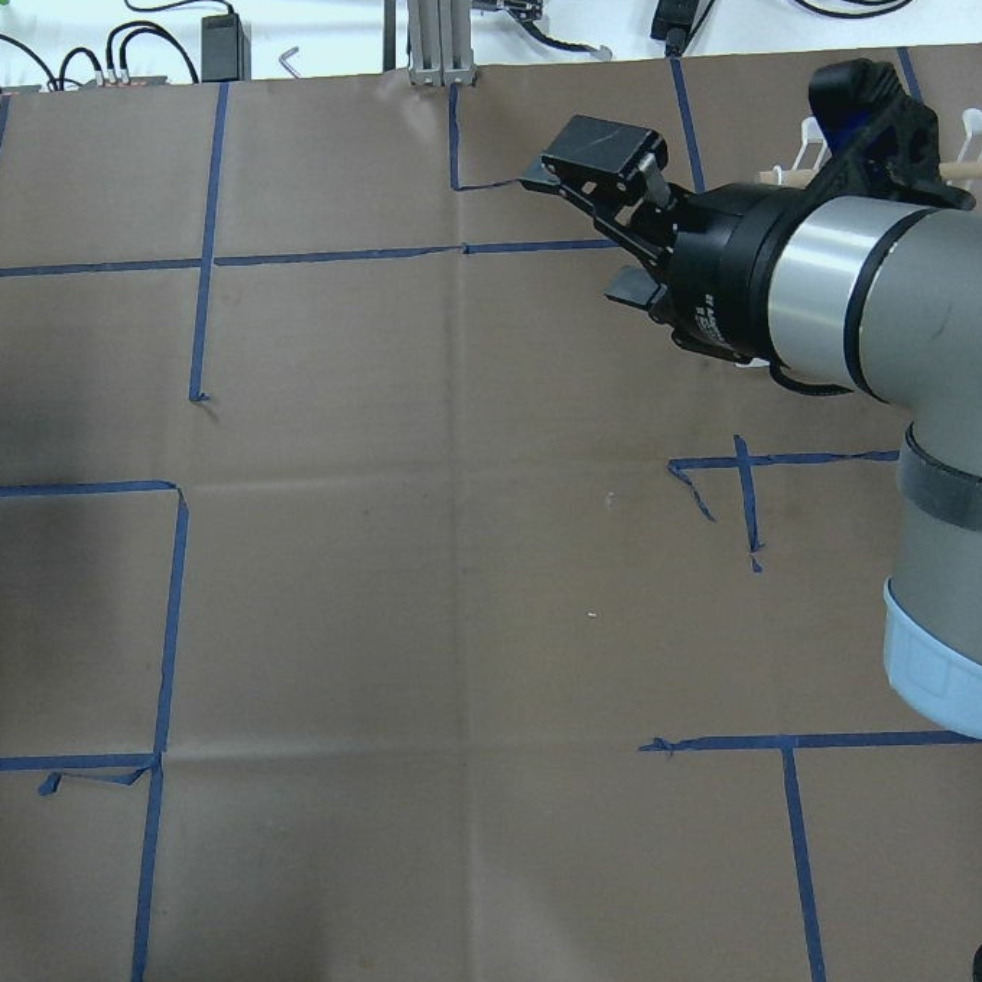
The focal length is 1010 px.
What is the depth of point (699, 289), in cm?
44.2
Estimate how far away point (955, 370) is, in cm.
34.7
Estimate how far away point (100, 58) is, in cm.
118.8
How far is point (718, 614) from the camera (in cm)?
82.4
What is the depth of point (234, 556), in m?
0.866
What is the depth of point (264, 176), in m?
1.037
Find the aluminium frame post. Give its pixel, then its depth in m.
(441, 54), 1.029 m
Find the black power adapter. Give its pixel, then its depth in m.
(226, 39), 1.216 m
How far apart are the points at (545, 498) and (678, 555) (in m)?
0.121
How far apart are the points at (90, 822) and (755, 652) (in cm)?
53.8
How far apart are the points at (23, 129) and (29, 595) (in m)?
0.537
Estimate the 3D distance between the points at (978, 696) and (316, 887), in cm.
51.8
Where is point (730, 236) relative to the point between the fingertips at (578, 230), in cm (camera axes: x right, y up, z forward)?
4.5, -3.8, -13.8
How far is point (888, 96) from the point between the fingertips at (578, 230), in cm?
18.1
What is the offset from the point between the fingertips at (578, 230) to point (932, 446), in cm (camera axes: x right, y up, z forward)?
10.0, -13.0, -20.2
